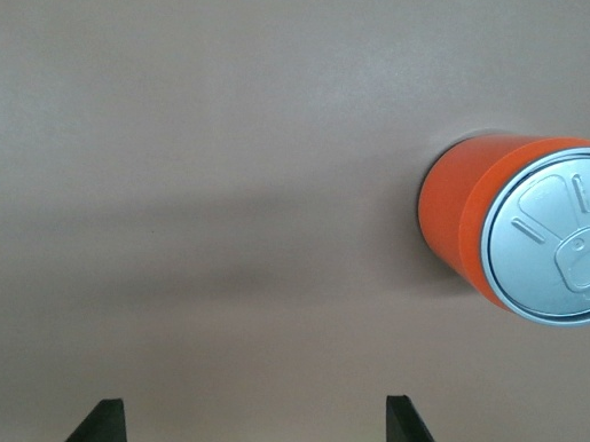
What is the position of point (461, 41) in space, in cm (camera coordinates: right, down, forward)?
(20.4, -22.0, 55.7)

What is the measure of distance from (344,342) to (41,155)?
0.50m

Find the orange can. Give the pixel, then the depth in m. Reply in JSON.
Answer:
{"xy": [535, 236], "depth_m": 0.399}

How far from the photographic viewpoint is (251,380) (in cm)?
66.1

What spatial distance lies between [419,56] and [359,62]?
0.07m

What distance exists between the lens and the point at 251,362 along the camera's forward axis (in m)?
0.65

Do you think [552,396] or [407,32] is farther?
[552,396]

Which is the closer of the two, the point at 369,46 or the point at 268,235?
the point at 369,46

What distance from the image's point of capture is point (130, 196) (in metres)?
0.61

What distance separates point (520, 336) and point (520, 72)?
357 mm

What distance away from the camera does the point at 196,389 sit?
2.191ft

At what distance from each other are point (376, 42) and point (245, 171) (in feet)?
0.76

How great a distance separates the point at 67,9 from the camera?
0.57m

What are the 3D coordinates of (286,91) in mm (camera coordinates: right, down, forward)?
(-11, -166, 576)

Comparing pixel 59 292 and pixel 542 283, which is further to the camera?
pixel 59 292

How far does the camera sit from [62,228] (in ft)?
2.05

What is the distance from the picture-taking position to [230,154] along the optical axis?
23.41 inches

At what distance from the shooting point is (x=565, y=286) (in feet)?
1.33
